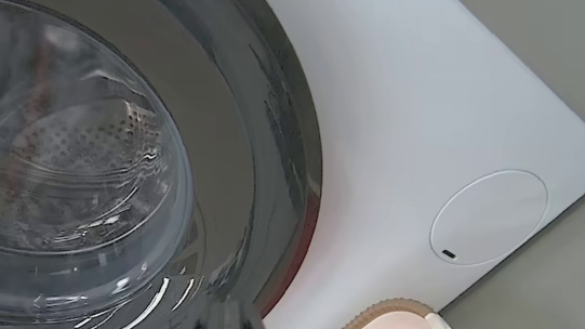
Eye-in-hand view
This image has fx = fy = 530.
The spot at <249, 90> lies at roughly 41.3 cm from the camera.
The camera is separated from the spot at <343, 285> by 59.4 cm.
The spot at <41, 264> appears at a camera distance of 50.5 cm.
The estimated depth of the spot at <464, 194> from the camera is 57.7 cm.
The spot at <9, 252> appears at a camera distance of 49.7 cm.
